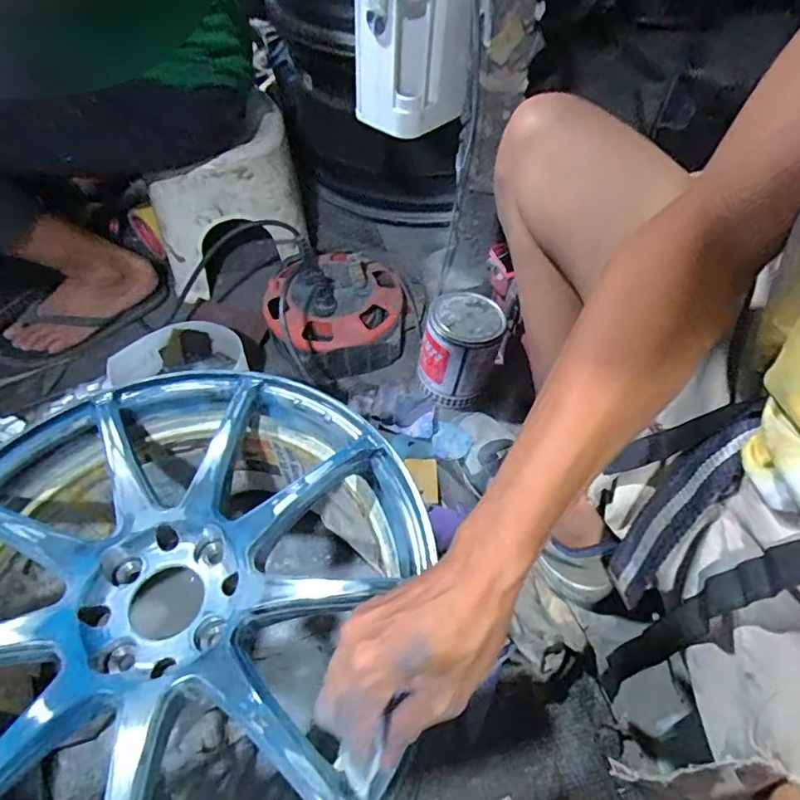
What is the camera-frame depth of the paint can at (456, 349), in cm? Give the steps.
Edges: (477, 293), (441, 405)
Actual span across the view ≈ 16.7 cm
Apparent span = √((477 − 441)² + (405 − 293)²) = 118 px
Focal length ≈ 530 px
Distance = focal length × actual span / apparent span = 530 × 16.7 / 118 = 75.0 cm
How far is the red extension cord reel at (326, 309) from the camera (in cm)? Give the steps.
Edges: (263, 315), (405, 315)
Actual span across the view ≈ 21.8 cm
Apparent span = 405 − 263 = 142 px
Distance = focal length × actual span / apparent span = 530 × 21.8 / 142 = 81.4 cm
